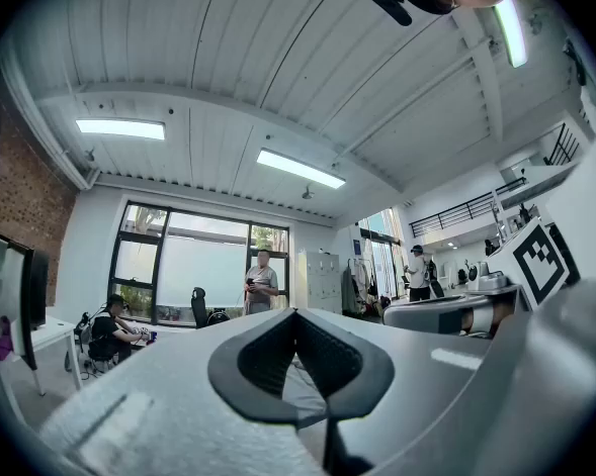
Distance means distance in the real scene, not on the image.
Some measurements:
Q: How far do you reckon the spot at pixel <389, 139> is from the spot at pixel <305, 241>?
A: 248 centimetres
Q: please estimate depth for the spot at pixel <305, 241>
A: 343 centimetres
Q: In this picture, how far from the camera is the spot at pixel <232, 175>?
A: 219 centimetres
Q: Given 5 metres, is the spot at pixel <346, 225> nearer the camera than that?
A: yes
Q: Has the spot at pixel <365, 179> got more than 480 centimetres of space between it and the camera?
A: no
